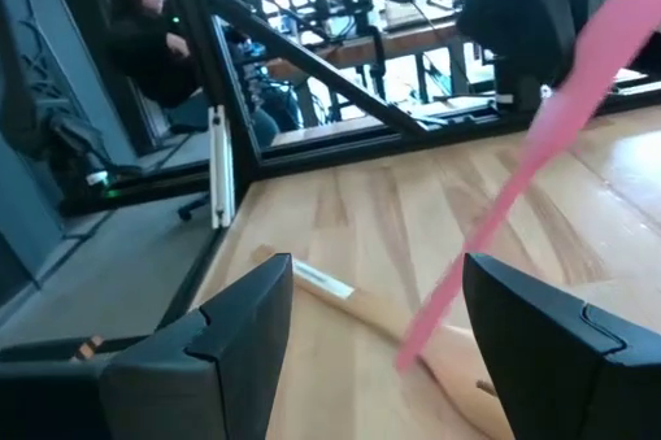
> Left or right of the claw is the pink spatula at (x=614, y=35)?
right
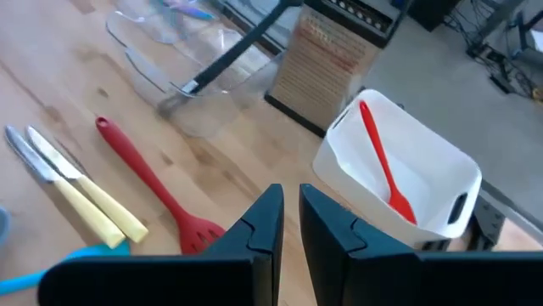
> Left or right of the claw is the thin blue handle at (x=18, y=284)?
left
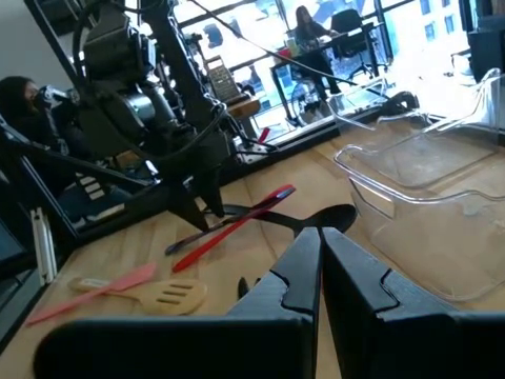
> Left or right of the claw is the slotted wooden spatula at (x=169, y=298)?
left
